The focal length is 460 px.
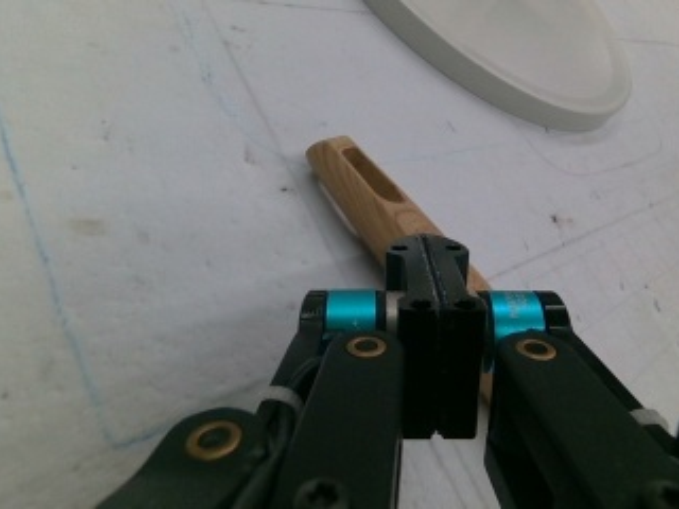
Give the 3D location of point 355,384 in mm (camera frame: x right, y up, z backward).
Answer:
(2, -17, -61)

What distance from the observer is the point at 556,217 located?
187 mm

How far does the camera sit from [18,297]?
9.6 centimetres

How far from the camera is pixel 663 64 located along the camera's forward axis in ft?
1.168

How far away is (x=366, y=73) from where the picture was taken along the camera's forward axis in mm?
179

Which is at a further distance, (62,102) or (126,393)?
(62,102)

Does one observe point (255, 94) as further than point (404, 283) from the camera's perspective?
Yes

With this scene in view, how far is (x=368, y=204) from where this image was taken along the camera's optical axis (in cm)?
12.0

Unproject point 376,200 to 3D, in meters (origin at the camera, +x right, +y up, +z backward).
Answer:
(0.010, 0.014, -0.119)

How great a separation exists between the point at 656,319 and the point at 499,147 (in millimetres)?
98

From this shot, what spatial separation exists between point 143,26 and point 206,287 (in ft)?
0.286

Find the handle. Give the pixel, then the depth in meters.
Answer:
(370, 191), 0.121 meters

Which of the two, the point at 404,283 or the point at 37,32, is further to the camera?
the point at 37,32

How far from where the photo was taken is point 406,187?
0.157 metres

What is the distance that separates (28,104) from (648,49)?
1.408 feet

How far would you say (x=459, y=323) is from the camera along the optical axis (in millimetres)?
74

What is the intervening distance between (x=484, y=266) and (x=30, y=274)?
12.6 centimetres

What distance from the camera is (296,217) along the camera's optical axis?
13.2 cm
